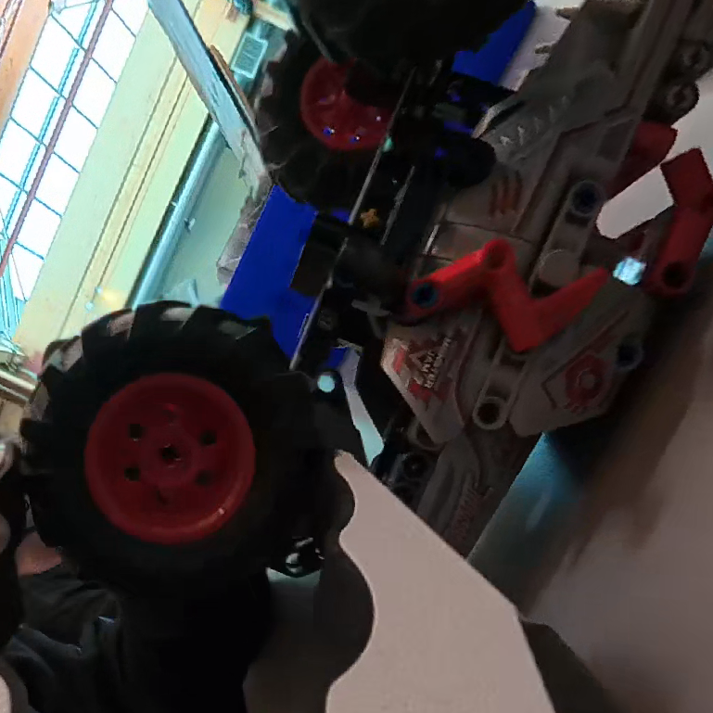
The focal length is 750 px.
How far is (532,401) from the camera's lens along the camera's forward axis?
0.586ft

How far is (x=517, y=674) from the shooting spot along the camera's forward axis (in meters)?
0.085

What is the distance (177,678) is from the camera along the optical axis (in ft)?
1.289

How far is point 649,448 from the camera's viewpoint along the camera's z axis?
0.571 ft

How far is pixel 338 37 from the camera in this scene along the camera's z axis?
6.26 inches

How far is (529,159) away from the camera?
7.16 inches

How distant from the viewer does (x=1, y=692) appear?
6.7cm
